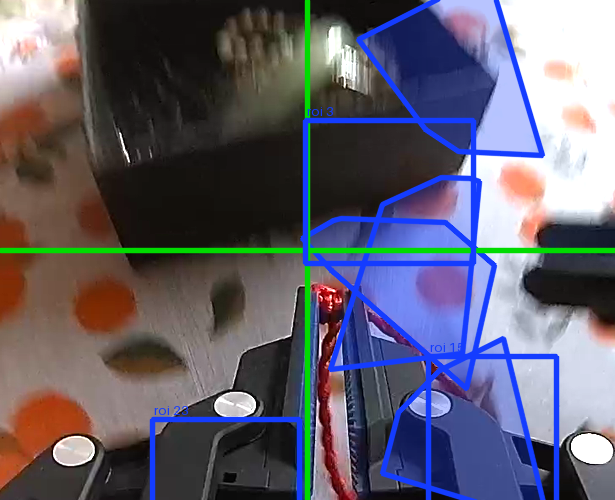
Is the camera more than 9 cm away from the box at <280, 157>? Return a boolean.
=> True
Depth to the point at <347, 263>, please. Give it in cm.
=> 17.9 cm
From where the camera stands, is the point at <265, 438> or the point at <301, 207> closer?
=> The point at <265, 438>
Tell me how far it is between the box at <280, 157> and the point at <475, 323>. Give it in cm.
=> 8.6 cm
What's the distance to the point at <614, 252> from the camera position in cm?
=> 13.8 cm
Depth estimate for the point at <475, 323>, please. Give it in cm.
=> 16.9 cm
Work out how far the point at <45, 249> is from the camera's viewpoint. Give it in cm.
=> 17.2 cm
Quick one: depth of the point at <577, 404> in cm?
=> 15.4 cm
